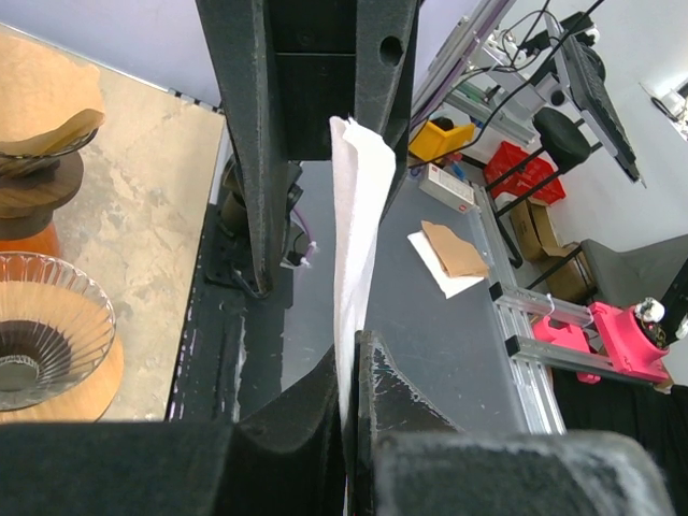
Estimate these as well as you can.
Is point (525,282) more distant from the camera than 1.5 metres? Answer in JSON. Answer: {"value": true}
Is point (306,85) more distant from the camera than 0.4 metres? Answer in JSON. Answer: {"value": false}
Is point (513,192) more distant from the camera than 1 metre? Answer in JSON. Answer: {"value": true}
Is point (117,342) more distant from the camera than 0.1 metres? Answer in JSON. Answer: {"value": true}
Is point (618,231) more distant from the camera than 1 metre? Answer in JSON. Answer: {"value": true}
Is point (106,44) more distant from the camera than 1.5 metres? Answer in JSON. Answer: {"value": false}
